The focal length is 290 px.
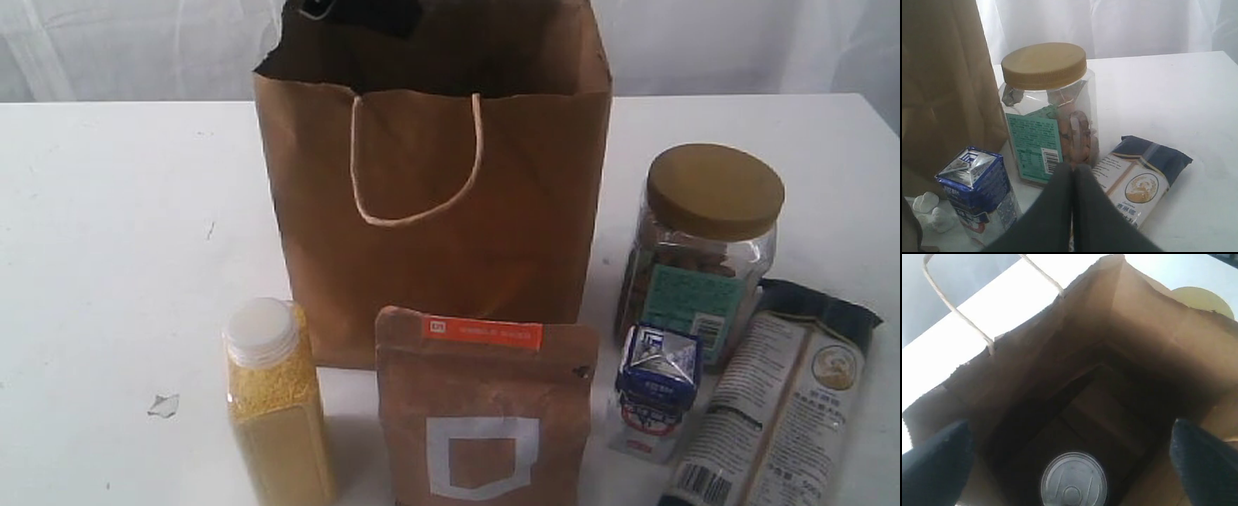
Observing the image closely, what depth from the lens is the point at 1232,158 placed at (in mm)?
395

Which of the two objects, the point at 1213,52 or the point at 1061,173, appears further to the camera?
the point at 1213,52

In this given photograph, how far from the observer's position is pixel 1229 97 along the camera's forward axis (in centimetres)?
52.5

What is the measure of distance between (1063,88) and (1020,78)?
0.047 meters

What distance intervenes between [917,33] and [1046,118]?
153mm

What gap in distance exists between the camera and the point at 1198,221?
0.320m

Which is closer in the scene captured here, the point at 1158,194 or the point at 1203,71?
the point at 1158,194

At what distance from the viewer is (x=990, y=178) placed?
10.69 inches

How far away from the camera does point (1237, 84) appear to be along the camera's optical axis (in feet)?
1.840

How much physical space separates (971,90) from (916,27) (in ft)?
0.280

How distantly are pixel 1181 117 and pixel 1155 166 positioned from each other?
0.169m

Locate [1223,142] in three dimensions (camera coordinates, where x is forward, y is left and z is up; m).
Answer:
(0.425, -0.221, -0.023)

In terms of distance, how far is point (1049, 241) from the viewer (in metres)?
0.068

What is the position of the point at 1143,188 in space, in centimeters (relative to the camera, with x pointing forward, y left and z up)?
(33.5, -8.2, -7.0)

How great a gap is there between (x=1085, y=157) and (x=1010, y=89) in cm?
13.1

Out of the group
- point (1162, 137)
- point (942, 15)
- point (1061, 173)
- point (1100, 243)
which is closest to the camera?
point (1100, 243)

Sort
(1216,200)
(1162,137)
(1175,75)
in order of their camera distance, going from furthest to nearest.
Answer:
(1175,75)
(1162,137)
(1216,200)

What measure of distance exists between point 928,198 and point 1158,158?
0.960ft

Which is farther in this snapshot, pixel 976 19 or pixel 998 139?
pixel 998 139

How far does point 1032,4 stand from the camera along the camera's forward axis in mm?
763

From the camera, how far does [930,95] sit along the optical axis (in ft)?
1.060

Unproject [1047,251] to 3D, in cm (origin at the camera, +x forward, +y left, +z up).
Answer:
(6.4, 0.5, -2.6)

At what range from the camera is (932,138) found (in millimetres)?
352
